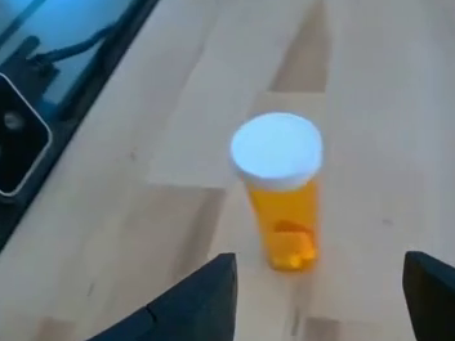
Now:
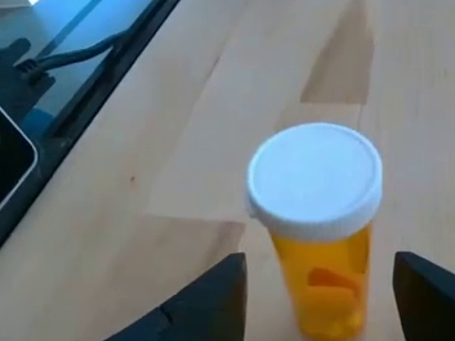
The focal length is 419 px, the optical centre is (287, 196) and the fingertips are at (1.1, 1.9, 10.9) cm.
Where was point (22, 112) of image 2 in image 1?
[35, 100]
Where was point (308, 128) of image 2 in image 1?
[276, 117]
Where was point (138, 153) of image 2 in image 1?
[136, 133]
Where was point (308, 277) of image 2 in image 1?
[275, 226]
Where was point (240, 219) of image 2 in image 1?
[224, 185]
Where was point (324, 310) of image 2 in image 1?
[287, 249]
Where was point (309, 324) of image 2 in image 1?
[276, 259]
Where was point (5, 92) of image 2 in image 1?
[22, 83]
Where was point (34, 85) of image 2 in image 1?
[44, 76]
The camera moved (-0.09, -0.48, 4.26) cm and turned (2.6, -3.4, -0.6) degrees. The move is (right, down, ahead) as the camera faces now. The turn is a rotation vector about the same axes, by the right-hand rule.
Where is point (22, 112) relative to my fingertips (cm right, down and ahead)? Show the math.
Same point in image 1: (35, 100)
Lens distortion: small
With the camera's turn undone = (35, 100) rotated by (-2.6, 3.4, 0.6) degrees = (71, 120)
Shift in x = 71 − 22 = 49 px
Pixels from centre = 71 − 287 = -216 px
Depth = (focal length × move right − pixels from centre × move ahead) ÷ shift = (419 × (-0.09) − (-216) × 4.26) ÷ 49 = (-37.71 − (-920.16)) ÷ 49 = 882.45 ÷ 49 = 18.0 cm
Right of the camera = (x − centre x) × depth ÷ focal length = (22 − 287) × 18.0 ÷ 419 = -11.4 cm
Down from the camera = (y − centre y) × depth ÷ focal length = (112 − 196) × 18.0 ÷ 419 = -3.6 cm
Offset = (right, down, depth) − fingertips = (-11.4, -3.6, 18.0) − (1.1, 1.9, 10.9) = (-12.5, -5.5, 7.1) cm
Between the fingers? no
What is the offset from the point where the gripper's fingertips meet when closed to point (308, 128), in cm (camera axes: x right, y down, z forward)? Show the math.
Same point in image 1: (276, 117)
Lens distortion: small
With the camera's turn undone = (276, 117) rotated by (-2.6, 3.4, 0.6) degrees = (302, 137)
Shift in y = 137 − 128 = 9 px, too small to triangulate
Depth ≈ 8.9 cm
Right of the camera = (x − centre x) × depth ÷ focal length = (308 − 287) × 8.9 ÷ 419 = 0.4 cm
Down from the camera = (y − centre y) × depth ÷ focal length = (128 − 196) × 8.9 ÷ 419 = -1.4 cm
Offset = (right, down, depth) − fingertips = (0.4, -1.4, 8.9) − (1.1, 1.9, 10.9) = (-0.7, -3.3, -2.0) cm
Between the fingers? no
